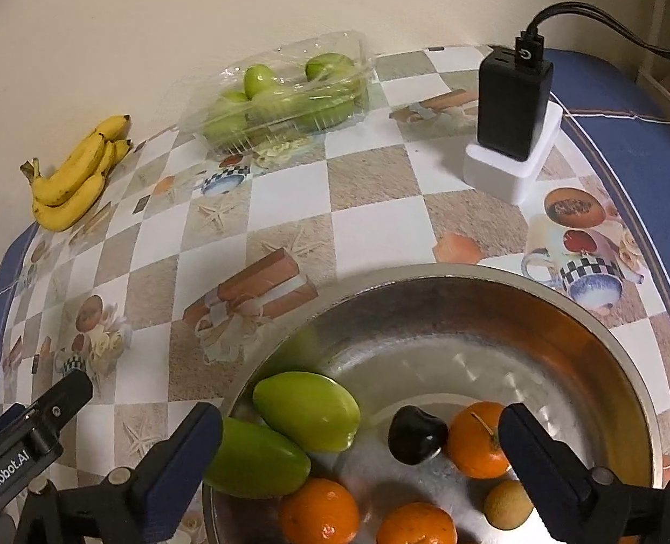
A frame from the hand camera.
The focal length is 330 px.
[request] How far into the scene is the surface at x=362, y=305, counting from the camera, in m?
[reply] Approximately 0.169 metres
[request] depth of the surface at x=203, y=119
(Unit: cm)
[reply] Approximately 28.4 centimetres
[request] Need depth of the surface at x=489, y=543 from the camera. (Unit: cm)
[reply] Approximately 11.2 centimetres
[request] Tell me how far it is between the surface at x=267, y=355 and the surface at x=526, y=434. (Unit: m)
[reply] Approximately 0.127 metres
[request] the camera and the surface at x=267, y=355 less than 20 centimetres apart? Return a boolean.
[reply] True
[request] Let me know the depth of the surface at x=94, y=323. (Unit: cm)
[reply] Approximately 26.2 centimetres
